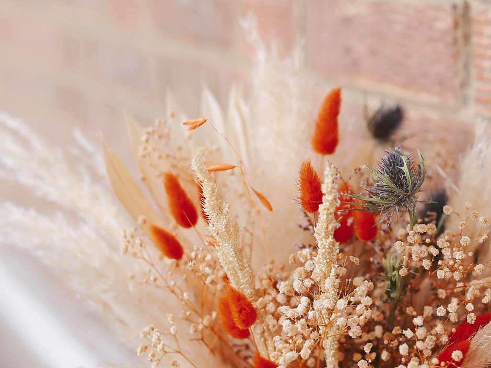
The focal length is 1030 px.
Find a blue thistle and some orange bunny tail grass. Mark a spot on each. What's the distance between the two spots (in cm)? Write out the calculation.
Blue thistle: at (395, 183), depth ≈ 72.6 cm
Orange bunny tail grass: at (327, 125), depth ≈ 75.9 cm
Gap in the image plane ≈ 6.6 cm
Depth gap = 75.9 - 72.6 = 3.3 cm
Straight-line distance = √(gap in the image plane² + depth gap²) = √(6.6² + 3.3²) = 7.4 cm
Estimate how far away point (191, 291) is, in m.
0.82
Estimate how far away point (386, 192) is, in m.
0.73
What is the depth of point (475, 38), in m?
0.93
